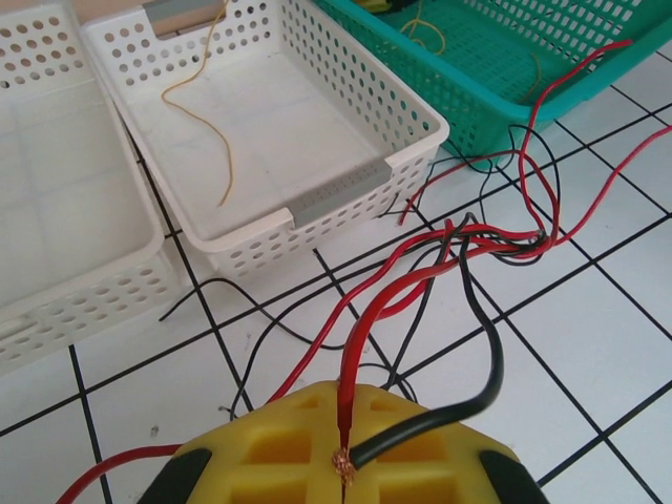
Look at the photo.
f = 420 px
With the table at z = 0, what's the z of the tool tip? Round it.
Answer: about 0.20 metres
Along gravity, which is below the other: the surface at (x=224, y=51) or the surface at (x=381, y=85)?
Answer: the surface at (x=224, y=51)
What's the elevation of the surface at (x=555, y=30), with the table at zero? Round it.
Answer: about 0.03 metres
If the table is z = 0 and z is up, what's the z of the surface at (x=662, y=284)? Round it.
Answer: about 0.00 metres
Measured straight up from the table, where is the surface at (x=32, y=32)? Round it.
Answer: about 0.06 metres
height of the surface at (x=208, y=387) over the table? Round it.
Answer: about 0.00 metres
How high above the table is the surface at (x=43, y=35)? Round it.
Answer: about 0.06 metres
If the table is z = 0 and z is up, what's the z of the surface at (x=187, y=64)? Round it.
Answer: about 0.02 metres
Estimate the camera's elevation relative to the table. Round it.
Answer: about 0.30 metres
